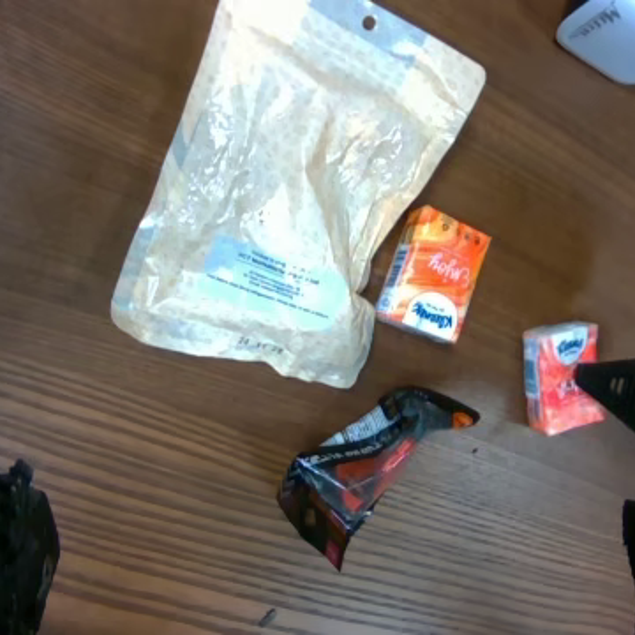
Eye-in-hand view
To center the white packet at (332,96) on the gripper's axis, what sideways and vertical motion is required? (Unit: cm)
left by 0.9 cm and up by 4.3 cm
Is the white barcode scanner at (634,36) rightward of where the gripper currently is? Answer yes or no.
yes
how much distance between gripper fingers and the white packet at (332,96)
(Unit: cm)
28.0 cm
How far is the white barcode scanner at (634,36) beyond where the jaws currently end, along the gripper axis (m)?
0.363 m
